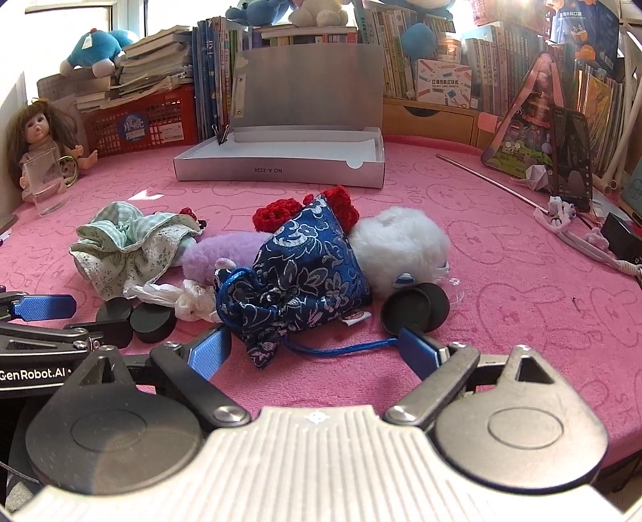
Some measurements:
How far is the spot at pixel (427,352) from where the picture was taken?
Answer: 102 mm
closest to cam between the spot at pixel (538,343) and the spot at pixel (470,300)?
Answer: the spot at pixel (538,343)
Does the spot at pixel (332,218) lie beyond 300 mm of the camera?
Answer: no
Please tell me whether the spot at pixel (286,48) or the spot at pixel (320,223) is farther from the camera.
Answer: the spot at pixel (286,48)
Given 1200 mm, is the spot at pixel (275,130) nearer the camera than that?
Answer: yes
